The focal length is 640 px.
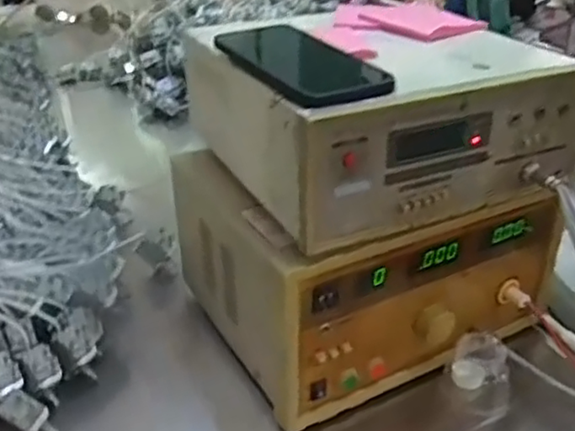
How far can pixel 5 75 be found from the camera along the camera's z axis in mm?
1173

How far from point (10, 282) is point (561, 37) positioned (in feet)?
4.330

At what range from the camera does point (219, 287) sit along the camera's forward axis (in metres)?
0.622

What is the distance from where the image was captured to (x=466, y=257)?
1.888 feet

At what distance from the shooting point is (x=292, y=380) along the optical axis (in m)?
0.530

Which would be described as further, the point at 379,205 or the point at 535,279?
the point at 535,279

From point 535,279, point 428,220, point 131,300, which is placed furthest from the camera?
point 131,300

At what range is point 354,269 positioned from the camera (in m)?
0.514

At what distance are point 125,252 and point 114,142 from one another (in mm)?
705

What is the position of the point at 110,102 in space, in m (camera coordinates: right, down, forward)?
(-0.387, -0.248, 1.396)

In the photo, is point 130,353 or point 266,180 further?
point 130,353

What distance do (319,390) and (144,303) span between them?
0.288m

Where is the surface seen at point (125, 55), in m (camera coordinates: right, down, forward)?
(-0.345, -0.340, 1.354)

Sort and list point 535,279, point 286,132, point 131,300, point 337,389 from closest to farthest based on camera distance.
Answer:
1. point 286,132
2. point 337,389
3. point 535,279
4. point 131,300

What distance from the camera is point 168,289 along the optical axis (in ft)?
2.547

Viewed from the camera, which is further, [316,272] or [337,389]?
[337,389]

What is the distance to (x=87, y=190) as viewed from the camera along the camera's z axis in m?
0.892

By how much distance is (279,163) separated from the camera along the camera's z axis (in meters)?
0.485

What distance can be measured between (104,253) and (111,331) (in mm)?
87

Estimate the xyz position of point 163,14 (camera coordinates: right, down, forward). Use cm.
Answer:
(-26.3, -42.7, 135.6)

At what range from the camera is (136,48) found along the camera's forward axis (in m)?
1.350

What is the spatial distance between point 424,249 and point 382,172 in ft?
0.350

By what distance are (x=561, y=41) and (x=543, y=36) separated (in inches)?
1.71
